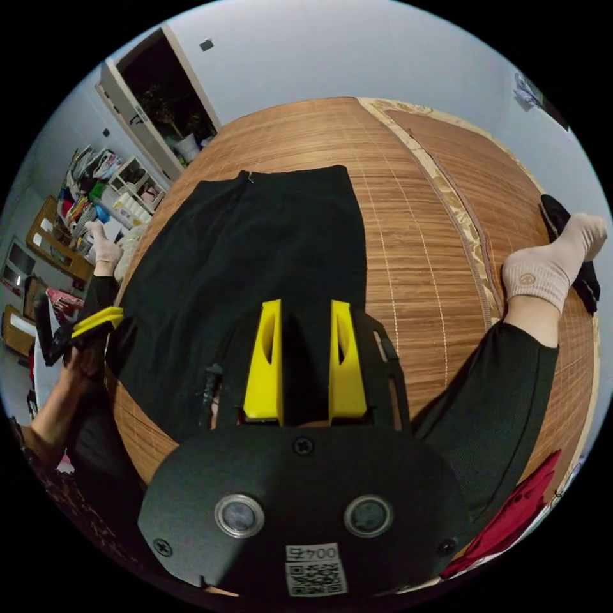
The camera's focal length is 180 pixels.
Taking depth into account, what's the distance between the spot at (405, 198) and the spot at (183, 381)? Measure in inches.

Roughly 25.6 in in a straight line.

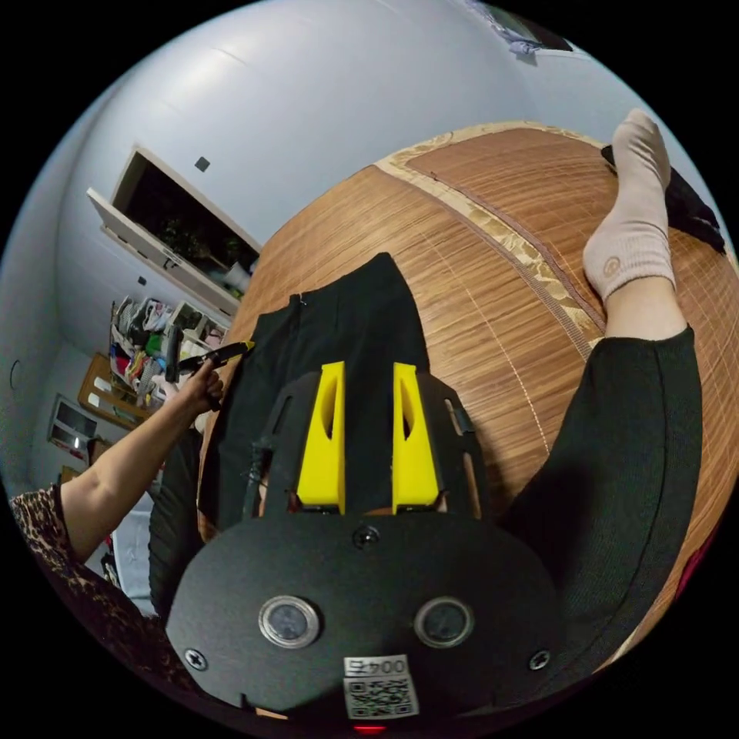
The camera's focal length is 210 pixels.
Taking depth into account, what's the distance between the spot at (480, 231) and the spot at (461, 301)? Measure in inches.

Roughly 8.5 in in a straight line.

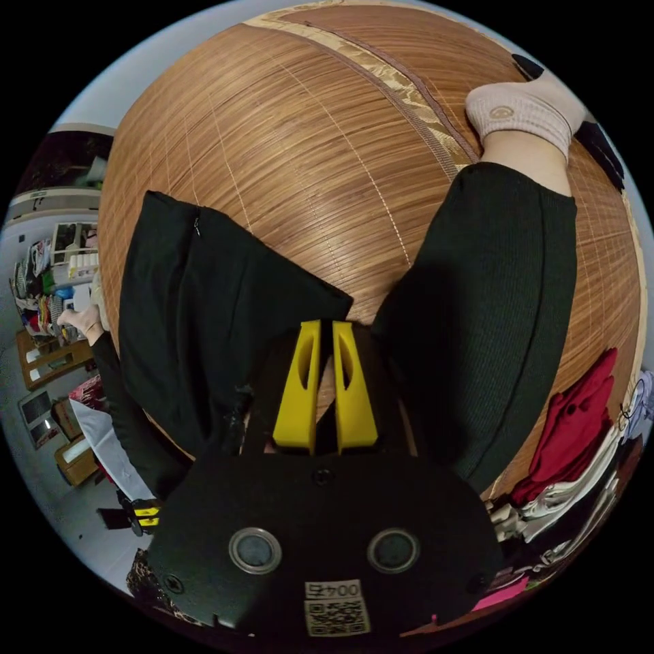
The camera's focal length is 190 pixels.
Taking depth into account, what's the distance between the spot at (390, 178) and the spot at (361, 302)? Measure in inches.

Roughly 6.8 in in a straight line.

